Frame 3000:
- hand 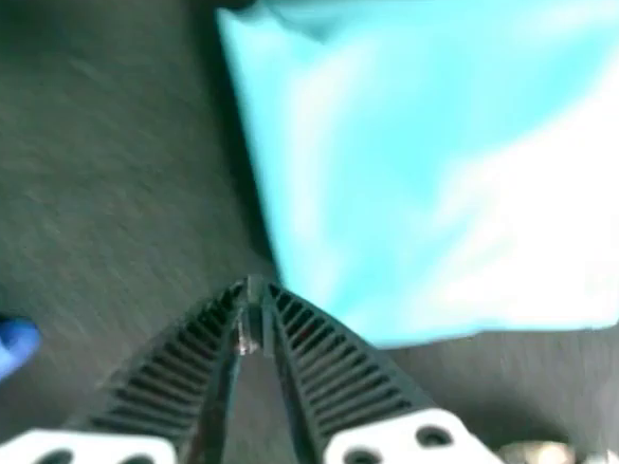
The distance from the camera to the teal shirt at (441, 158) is 0.198m.
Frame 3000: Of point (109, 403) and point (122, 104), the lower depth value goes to point (109, 403).
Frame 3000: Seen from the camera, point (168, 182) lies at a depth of 0.209m.
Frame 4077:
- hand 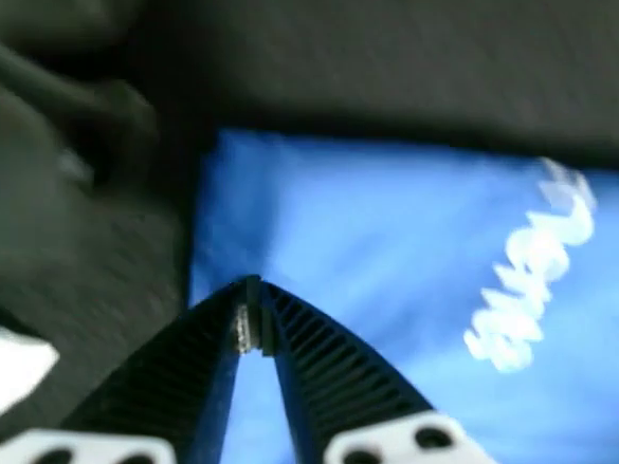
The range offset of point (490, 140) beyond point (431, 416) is 0.035m.
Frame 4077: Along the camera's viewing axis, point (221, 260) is 0.126m out.
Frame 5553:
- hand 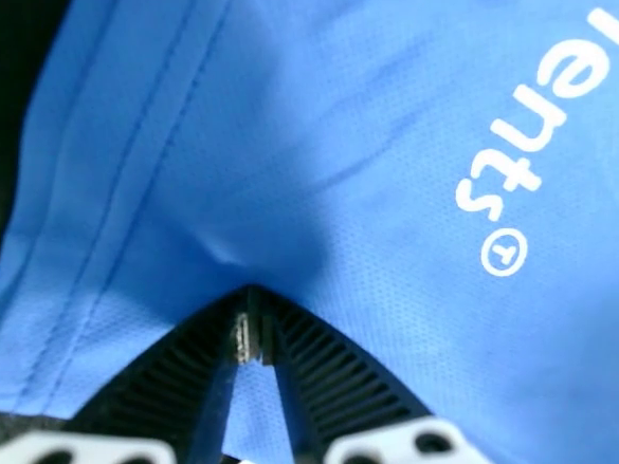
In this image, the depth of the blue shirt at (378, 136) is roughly 0.126m.
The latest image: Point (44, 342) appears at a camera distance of 0.130m.
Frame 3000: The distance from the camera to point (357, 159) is 0.198m.
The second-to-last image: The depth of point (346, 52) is 0.108m.
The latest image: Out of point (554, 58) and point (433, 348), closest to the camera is point (554, 58).
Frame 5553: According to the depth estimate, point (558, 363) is 0.157m from the camera.
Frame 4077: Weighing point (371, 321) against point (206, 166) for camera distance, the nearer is point (206, 166).
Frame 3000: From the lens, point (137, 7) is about 0.187m away.
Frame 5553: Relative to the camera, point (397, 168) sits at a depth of 0.130m.
